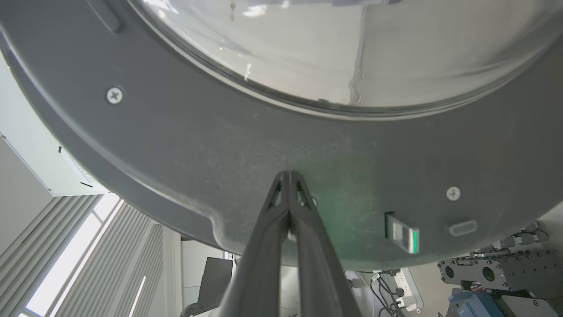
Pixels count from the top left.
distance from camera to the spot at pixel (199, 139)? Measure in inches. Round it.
5 inches.
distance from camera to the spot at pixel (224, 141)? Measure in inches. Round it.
5 inches.
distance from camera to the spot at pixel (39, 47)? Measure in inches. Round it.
5 inches.
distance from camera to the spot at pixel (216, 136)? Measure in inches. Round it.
5 inches.
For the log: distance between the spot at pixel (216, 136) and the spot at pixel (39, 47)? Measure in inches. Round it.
4 inches.
